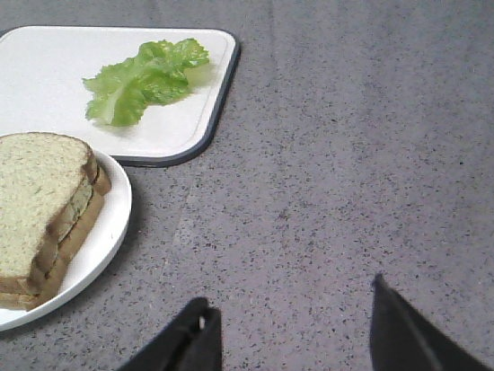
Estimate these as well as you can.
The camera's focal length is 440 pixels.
the lettuce left or right of hand: left
depth reading for the lettuce: 460 millimeters
